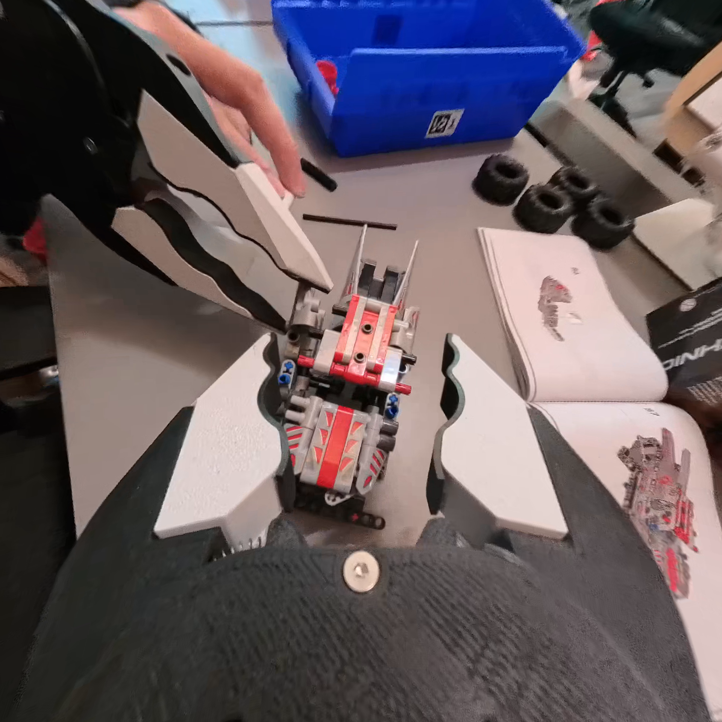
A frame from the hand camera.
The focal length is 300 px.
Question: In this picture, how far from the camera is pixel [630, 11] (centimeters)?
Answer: Around 145.1 cm.

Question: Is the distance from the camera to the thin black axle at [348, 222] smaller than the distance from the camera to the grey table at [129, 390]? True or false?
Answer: False.

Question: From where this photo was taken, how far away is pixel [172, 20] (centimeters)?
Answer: Around 13.8 cm.

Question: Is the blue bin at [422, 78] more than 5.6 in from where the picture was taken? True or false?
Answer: True.

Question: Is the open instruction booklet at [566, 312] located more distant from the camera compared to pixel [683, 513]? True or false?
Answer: True.

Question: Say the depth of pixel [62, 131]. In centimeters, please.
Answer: Around 12.7 cm.

